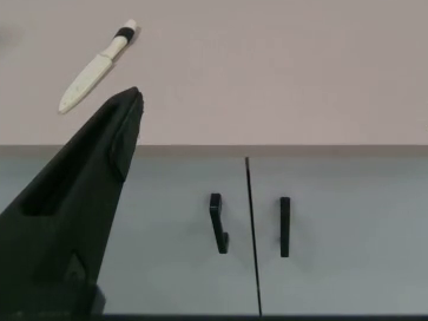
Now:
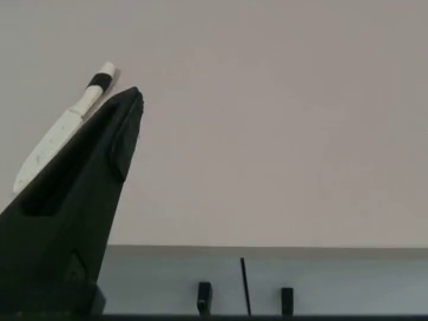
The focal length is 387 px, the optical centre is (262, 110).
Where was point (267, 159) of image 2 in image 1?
[269, 88]
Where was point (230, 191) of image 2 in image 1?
[239, 110]
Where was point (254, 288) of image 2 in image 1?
[256, 193]
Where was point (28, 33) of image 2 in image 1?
[58, 1]
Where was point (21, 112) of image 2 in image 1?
[58, 58]
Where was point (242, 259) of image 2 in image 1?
[247, 157]
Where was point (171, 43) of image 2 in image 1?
[185, 6]
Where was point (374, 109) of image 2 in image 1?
[361, 53]
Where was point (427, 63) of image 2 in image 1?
[408, 20]
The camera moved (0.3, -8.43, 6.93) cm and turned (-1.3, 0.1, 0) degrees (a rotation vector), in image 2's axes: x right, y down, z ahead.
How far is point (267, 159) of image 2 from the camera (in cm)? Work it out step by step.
Same point in image 1: (269, 88)
Lens distortion: small
Without the rotation = (269, 88) rotated by (1.3, -0.1, 0) degrees = (268, 79)
Shift in y = 79 - 159 = -80 px
Pixels from centre = 79 - 110 = -31 px
Depth = (focal length * move down - pixels from centre * move ahead) / shift = (387 * (-8.43) - (-31) * 6.93) / (-80) = (-3262.41 - (-214.83)) / (-80) = -3047.58 / (-80) = 38.1 cm
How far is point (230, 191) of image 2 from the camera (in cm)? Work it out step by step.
Same point in image 1: (239, 110)
Lens distortion: small
Without the rotation = (239, 110) rotated by (1.3, -0.1, 0) degrees = (238, 101)
Shift in y = 101 - 191 = -90 px
Pixels from centre = 101 - 110 = -9 px
Depth = (focal length * move down - pixels from centre * move ahead) / shift = (387 * (-8.43) - (-9) * 6.93) / (-90) = (-3262.41 - (-62.37)) / (-90) = -3200.04 / (-90) = 35.6 cm
